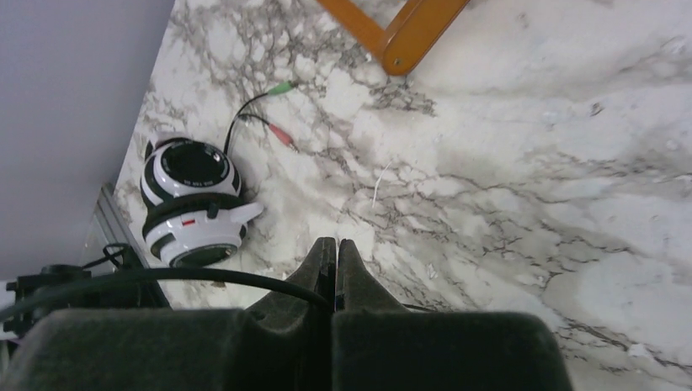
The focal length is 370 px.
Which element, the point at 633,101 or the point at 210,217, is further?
the point at 210,217

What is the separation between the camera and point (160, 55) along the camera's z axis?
62.4 centimetres

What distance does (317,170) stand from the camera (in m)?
0.350

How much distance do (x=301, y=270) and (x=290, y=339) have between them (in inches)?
2.56

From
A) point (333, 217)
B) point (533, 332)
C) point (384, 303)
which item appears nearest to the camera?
point (533, 332)

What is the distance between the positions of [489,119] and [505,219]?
0.226ft

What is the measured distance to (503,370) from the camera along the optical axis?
30 mm

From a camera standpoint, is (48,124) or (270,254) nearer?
(270,254)

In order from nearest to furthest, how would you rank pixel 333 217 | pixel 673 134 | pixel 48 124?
1. pixel 673 134
2. pixel 333 217
3. pixel 48 124

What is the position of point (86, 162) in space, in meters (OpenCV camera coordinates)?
(-0.489, -0.062, 0.689)

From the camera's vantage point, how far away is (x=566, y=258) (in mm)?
211

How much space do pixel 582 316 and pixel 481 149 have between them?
11.9 cm

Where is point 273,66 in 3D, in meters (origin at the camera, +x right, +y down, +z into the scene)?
(-0.082, -0.145, 0.414)

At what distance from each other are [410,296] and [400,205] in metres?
0.070

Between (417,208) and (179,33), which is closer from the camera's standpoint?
(417,208)

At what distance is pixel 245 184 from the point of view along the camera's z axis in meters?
0.424

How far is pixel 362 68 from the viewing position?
32.9 centimetres

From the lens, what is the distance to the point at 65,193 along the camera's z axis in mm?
692

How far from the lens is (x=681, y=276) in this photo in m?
0.177

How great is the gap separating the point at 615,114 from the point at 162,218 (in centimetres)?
35.5

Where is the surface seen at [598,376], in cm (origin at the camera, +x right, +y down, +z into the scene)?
(13.9, 9.9, 19.4)

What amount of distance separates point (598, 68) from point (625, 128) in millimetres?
39

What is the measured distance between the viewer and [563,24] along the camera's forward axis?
22.6cm
